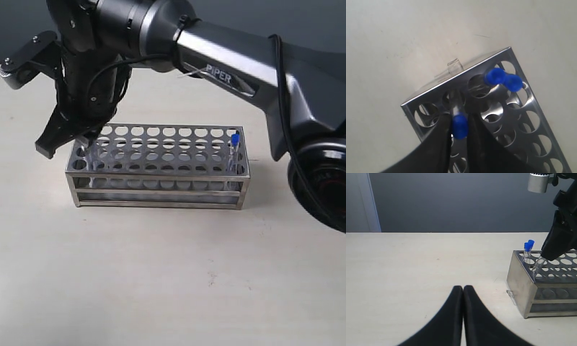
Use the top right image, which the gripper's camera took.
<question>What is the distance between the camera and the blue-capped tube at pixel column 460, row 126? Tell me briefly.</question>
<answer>It's roughly 113 millimeters from the lens.</answer>
